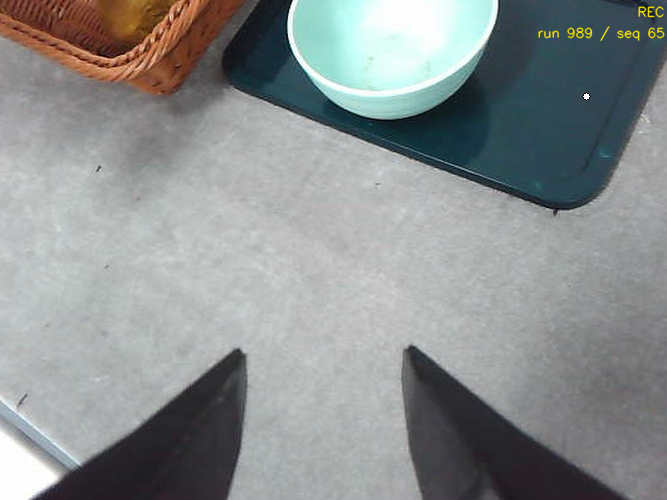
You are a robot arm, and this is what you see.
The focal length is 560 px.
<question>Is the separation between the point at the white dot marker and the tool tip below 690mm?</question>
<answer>yep</answer>
